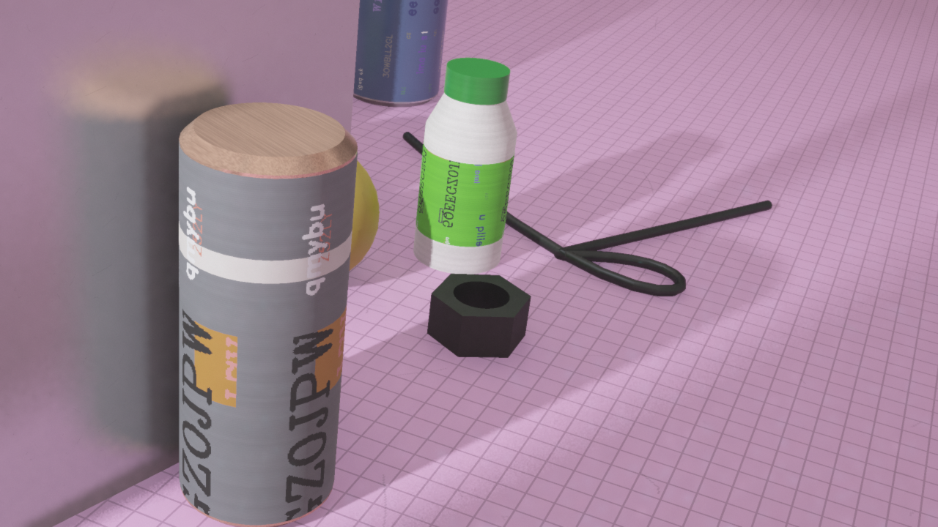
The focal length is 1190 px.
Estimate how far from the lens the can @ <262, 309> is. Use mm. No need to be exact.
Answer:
approximately 354mm
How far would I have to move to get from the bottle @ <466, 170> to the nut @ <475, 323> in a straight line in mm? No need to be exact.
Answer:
approximately 86mm
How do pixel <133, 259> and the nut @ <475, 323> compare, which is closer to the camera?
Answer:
pixel <133, 259>
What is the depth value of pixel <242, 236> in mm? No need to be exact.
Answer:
approximately 343mm
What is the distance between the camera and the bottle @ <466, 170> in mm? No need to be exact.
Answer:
approximately 553mm
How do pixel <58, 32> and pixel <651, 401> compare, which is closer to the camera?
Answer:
pixel <58, 32>
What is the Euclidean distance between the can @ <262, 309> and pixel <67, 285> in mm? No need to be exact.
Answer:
approximately 59mm
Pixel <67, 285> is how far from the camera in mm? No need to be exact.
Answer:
approximately 355mm
